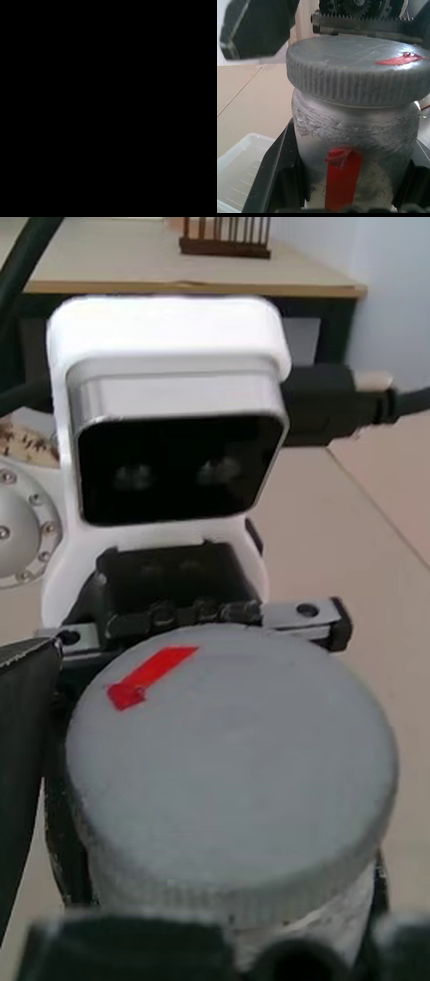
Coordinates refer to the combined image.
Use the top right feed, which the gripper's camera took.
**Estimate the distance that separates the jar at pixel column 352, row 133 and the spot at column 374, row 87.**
0.015 m

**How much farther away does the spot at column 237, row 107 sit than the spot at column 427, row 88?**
0.356 m

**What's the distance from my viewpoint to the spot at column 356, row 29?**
0.101 m

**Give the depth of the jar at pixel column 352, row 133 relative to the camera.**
0.053 m

